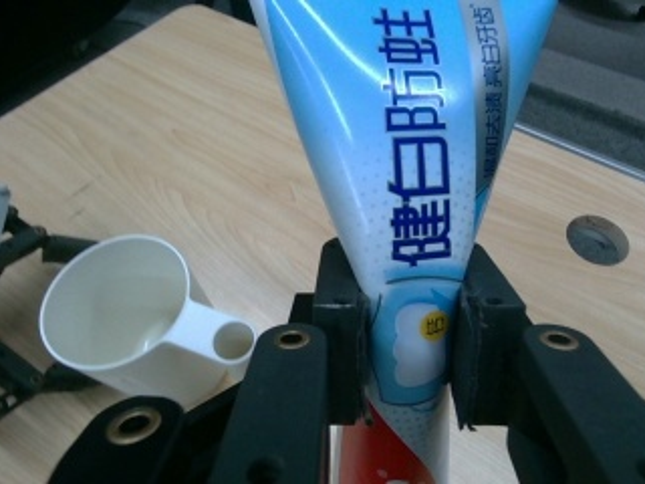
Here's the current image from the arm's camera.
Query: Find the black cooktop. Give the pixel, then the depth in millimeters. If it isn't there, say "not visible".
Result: not visible
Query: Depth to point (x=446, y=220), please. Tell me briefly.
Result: Somewhere near 76 mm.
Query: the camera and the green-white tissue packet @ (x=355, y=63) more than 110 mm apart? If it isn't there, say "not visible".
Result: not visible
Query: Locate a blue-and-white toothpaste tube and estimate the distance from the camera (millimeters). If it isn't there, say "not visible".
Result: (x=418, y=152), 73 mm
